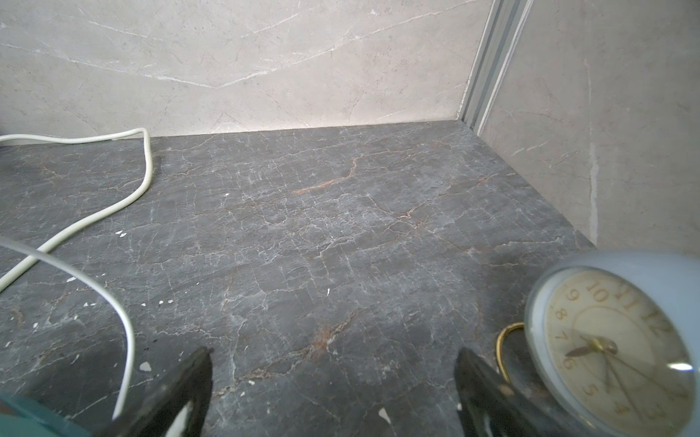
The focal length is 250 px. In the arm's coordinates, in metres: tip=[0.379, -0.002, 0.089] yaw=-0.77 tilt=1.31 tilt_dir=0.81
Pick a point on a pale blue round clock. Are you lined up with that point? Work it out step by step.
Pale blue round clock: pixel (621, 341)
Spot straight below the gripper: (339, 415)
Offset right in the image ≈ 0.135 m
Offset up in the image ≈ 0.016 m
Image right, in the arm's axes = (cos(yaw), sin(yaw)) = (cos(-0.77), sin(-0.77)) = (0.718, -0.696)
Image up, in the arm's axes = (-sin(yaw), cos(yaw)) = (0.696, 0.718)
Move = offset right × image right + offset up × image up = 0.135 × (0.718, -0.696) + 0.016 × (0.696, 0.718) = (0.108, -0.082) m
Goal = tip + move = (0.379, -0.002) + (0.108, -0.082) = (0.487, -0.084) m
Distance to move = √(0.108² + (-0.082)²) = 0.136 m
Lined up (within 0.02 m)? 0.136 ≥ 0.02, so no
